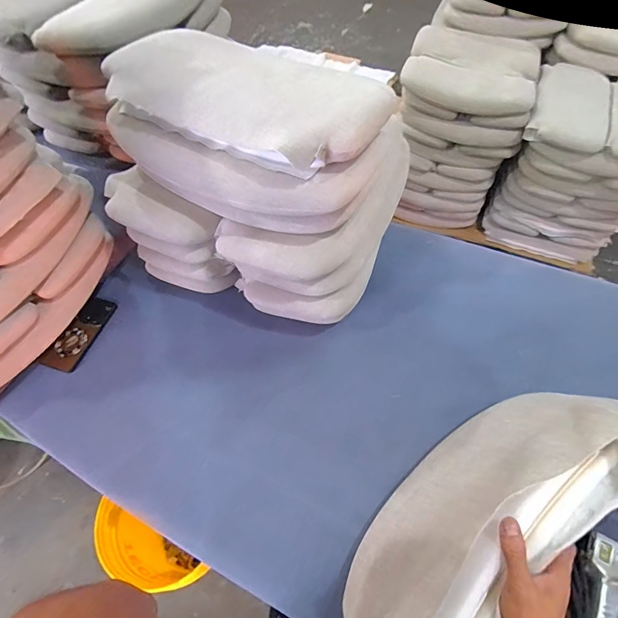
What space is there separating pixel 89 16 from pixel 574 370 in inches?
45.33

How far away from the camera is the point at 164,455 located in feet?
2.200

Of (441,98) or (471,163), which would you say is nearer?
(441,98)

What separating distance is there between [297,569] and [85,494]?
3.906 ft

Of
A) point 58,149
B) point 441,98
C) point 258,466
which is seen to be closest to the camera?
point 258,466

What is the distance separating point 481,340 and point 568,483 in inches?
14.89

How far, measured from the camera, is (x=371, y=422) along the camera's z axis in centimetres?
66.5

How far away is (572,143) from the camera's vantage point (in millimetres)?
1213

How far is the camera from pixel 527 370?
0.707m

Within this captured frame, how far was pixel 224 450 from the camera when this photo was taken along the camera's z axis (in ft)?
2.193

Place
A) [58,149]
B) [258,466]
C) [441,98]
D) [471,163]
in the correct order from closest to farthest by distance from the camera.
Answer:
[258,466]
[58,149]
[441,98]
[471,163]

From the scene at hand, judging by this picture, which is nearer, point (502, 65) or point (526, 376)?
point (526, 376)

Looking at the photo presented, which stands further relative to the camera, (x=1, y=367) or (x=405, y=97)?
(x=405, y=97)

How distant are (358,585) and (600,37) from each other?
185.0 centimetres

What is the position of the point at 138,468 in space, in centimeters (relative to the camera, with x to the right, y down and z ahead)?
(-29.4, 27.4, 66.0)

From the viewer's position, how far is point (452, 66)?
125.2 centimetres

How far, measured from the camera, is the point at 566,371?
0.722 meters

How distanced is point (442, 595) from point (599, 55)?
181.4 cm

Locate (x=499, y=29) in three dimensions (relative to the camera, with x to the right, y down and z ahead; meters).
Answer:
(0.736, -1.082, 1.483)

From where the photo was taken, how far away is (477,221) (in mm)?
1682

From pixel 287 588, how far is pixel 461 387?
0.423 metres

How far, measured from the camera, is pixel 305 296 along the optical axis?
2.130 ft

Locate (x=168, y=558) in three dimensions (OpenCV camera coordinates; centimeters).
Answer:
(-42.9, 76.1, 117.2)
